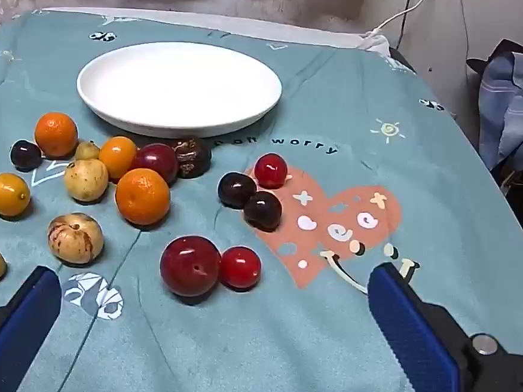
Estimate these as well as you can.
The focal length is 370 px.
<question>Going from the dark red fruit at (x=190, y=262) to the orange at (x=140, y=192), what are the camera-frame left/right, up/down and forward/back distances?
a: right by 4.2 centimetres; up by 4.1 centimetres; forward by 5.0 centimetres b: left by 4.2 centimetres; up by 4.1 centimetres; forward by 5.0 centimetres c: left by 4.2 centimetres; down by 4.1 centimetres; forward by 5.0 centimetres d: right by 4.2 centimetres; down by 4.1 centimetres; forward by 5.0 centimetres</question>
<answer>b</answer>
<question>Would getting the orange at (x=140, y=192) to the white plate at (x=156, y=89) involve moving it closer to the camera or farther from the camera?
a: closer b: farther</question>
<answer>b</answer>
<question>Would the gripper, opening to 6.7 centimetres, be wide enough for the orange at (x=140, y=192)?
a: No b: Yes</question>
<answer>b</answer>
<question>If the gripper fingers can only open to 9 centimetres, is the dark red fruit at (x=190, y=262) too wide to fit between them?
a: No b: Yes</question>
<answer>a</answer>
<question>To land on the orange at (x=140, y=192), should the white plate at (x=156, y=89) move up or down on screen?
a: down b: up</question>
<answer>a</answer>
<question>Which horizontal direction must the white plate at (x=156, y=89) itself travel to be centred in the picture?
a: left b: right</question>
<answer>b</answer>
